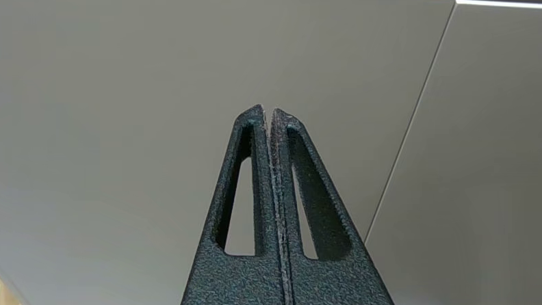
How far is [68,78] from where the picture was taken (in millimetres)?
330

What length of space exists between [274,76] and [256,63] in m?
0.02

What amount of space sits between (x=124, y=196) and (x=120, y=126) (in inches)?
3.43

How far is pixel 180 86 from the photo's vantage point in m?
0.35

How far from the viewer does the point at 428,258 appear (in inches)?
21.51

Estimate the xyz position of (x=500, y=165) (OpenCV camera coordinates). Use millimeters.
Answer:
(204, 11, 417)

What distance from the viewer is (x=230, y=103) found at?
0.37 meters

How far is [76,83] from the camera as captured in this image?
13.12 inches

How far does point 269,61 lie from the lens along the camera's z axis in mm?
347

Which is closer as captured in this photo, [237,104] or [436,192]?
[237,104]

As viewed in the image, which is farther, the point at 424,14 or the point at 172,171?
the point at 172,171

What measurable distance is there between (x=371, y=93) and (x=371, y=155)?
76mm

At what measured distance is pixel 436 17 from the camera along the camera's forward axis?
31.4cm

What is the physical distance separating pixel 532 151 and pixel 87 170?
393 millimetres

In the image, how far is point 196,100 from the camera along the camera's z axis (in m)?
0.36

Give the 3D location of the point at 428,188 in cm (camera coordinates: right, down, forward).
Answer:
(15.2, 3.5, 45.0)

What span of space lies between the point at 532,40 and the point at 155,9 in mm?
261

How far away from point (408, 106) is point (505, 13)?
0.318 ft

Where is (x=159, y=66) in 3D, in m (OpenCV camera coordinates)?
(-0.086, -0.066, 0.334)

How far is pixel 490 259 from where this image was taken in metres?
0.53

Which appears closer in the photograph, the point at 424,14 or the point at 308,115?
the point at 424,14
